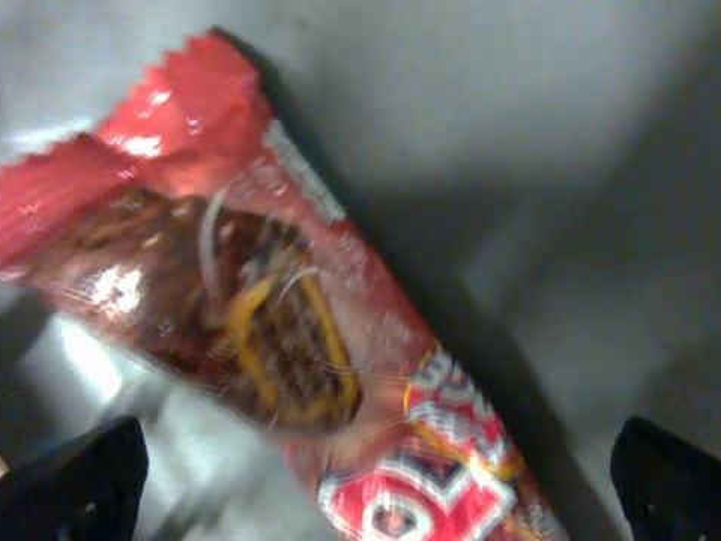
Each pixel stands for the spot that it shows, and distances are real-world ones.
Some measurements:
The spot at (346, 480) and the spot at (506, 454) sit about 1.2 inches from each other.
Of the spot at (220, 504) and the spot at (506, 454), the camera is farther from the spot at (220, 504).
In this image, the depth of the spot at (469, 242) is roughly 3.4 inches.
